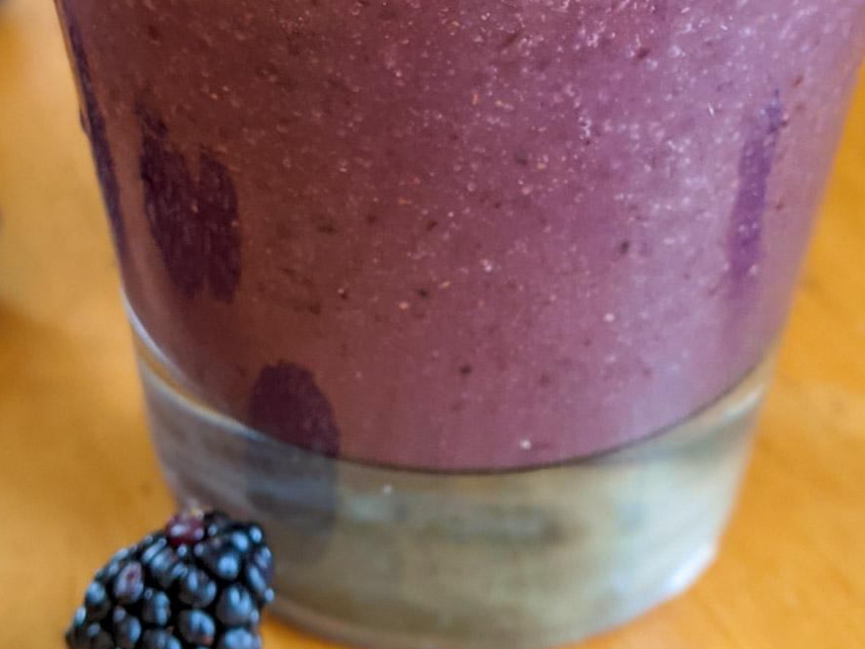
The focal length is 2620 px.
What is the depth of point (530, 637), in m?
0.274
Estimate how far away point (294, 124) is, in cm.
23.3
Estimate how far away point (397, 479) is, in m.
0.260
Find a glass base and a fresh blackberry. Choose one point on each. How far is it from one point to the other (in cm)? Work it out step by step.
Glass base: pixel (466, 527), depth ≈ 26.4 cm
Fresh blackberry: pixel (172, 641), depth ≈ 25.5 cm
Offset across the image ≈ 3.1 cm
Depth offset = 26.4 - 25.5 = 0.9 cm
Straight-line distance = sqrt(offset across the image^2 + depth offset^2) = sqrt(3.1^2 + 0.9^2) = 3.2 cm
